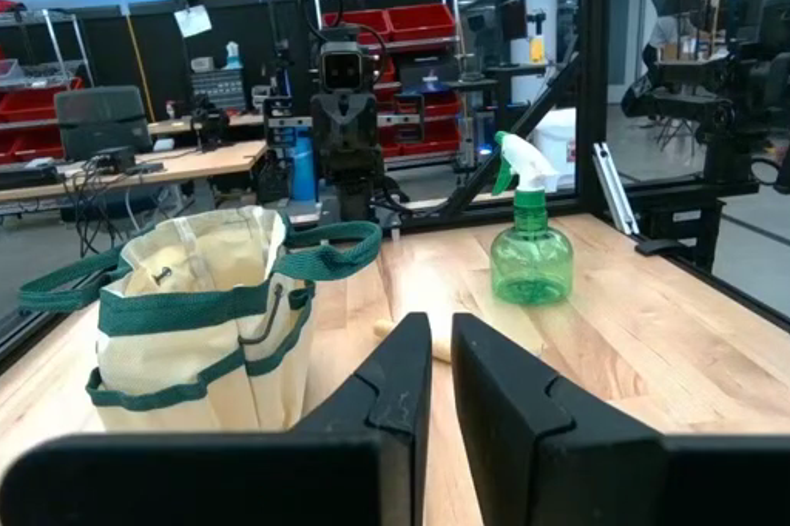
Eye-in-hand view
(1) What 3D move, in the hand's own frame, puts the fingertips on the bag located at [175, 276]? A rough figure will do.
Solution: left by 19 cm, down by 10 cm, forward by 27 cm
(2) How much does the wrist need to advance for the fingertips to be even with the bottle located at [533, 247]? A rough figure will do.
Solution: roughly 37 cm
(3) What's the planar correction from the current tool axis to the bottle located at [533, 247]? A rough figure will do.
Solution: right by 12 cm, down by 11 cm
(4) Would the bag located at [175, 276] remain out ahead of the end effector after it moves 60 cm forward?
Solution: no
